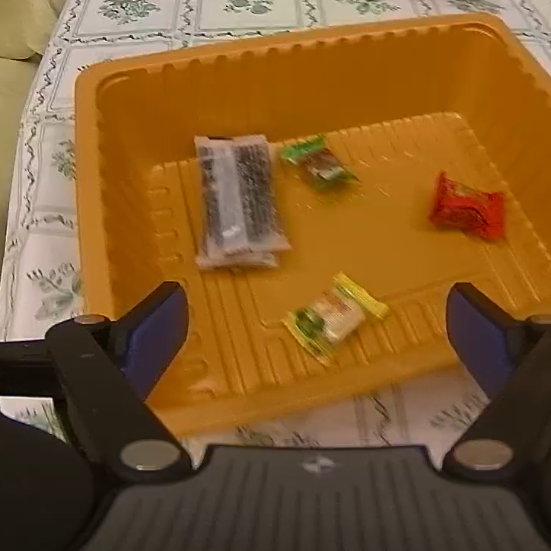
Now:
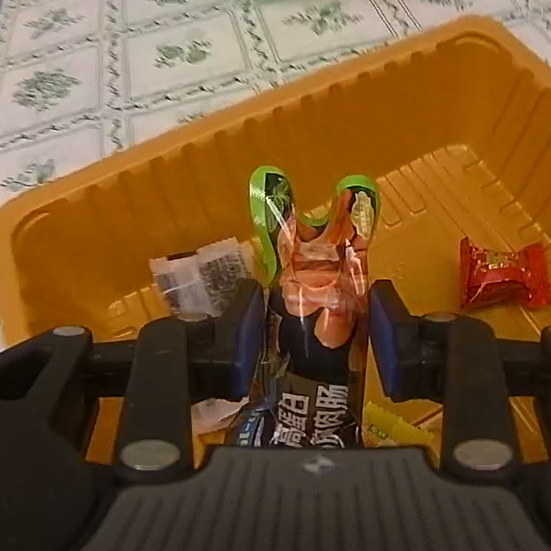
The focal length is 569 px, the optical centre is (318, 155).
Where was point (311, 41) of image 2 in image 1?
[354, 17]
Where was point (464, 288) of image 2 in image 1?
[434, 206]
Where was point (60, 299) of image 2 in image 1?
[120, 149]
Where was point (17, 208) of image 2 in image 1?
[104, 67]
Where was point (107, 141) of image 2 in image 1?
hidden
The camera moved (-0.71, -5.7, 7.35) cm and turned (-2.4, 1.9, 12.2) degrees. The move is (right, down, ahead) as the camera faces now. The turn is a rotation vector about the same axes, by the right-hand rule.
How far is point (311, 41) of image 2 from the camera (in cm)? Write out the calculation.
In image 1: (354, 17)
Lens distortion: small
Corrected for the turn = (354, 17) rotated by (2.4, -1.9, -12.2) degrees = (303, -11)
Shift in y = -11 - 41 = -52 px
Pixels from centre = -11 - 155 = -166 px
Depth = (focal length * move down - pixels from centre * move ahead) / shift = (569 * (-5.7) - (-166) * 7.35) / (-52) = (-3243.3 - (-1220.1)) / (-52) = -2023.2 / (-52) = 38.9 cm
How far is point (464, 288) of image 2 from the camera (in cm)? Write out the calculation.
In image 1: (434, 206)
Lens distortion: too large to triangulate
Estimated depth ≈ 24.6 cm
